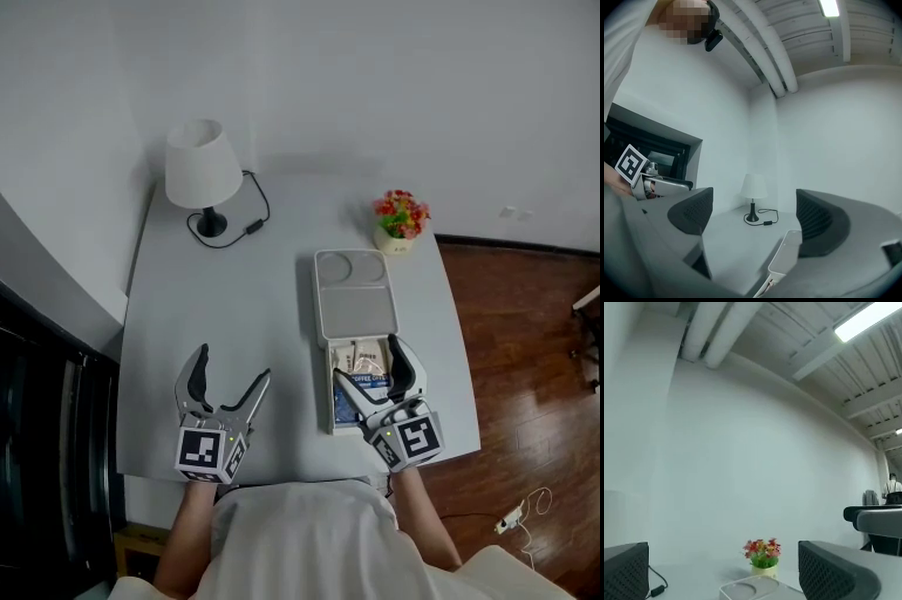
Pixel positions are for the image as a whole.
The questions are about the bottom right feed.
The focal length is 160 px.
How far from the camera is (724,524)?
1.109 metres

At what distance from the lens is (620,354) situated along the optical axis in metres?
0.730

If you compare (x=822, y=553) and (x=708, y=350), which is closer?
(x=822, y=553)

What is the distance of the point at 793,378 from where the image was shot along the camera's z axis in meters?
2.114

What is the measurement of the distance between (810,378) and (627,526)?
9.426 feet

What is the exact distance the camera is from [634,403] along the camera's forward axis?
74.7cm

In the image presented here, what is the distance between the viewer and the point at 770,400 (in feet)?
5.974

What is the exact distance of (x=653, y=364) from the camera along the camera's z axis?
2.885ft

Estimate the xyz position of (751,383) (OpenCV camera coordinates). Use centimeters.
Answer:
(-0.1, -75.3, 171.6)

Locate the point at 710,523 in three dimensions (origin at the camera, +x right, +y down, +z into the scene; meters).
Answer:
(-0.294, 0.532, 1.047)

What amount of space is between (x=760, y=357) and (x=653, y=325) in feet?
4.078

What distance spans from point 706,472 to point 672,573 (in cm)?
72.2

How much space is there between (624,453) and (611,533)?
0.503 meters

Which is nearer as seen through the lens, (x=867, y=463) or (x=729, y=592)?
(x=729, y=592)

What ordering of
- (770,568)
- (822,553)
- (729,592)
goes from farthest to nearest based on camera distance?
(770,568), (729,592), (822,553)

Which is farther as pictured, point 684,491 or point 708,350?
point 708,350

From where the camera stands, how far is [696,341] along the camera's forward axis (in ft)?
3.747

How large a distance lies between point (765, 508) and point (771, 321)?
202.9cm

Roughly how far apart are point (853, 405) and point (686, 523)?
3.488 meters

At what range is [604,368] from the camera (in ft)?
1.847

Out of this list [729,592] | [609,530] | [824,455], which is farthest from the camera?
[824,455]

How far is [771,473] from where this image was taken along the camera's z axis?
1.534 metres

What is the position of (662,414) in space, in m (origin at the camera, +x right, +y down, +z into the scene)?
(-0.540, -0.230, 0.849)
